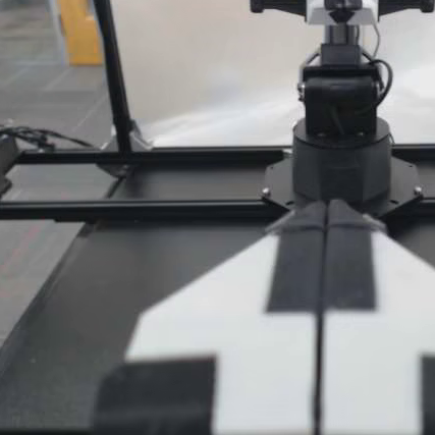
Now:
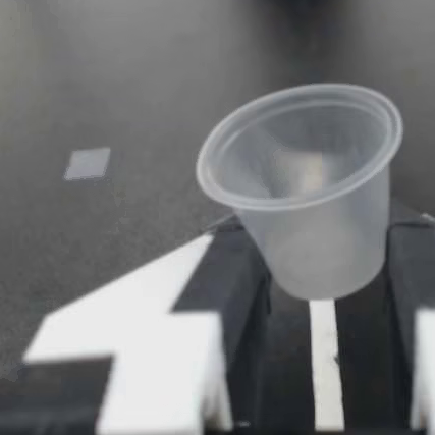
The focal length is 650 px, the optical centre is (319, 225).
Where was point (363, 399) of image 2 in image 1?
out of view
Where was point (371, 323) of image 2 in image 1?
out of view
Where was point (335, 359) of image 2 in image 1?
out of view
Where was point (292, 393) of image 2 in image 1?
out of view
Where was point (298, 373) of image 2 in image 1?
out of view
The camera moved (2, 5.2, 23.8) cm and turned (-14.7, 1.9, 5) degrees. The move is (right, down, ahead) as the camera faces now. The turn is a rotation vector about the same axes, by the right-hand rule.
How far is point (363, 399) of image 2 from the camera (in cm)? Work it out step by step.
In image 1: out of view, so can't triangulate
Depth ≈ 20.5 cm
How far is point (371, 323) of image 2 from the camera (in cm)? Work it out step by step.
In image 1: out of view, so can't triangulate
Depth ≈ 22.5 cm
